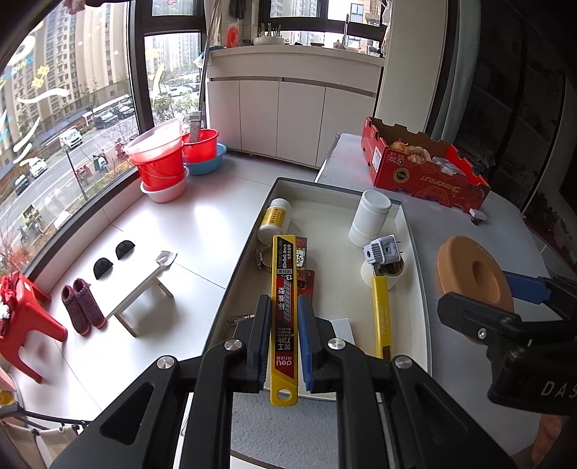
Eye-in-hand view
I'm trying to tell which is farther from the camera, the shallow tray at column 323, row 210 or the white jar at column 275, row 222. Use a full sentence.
When the shallow tray at column 323, row 210 and the white jar at column 275, row 222 are compared by camera distance, the farther is the shallow tray.

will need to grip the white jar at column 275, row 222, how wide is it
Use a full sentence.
The physical width of the white jar at column 275, row 222 comes out to 3.2 cm.

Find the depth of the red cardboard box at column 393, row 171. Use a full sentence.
The depth of the red cardboard box at column 393, row 171 is 37.0 cm.

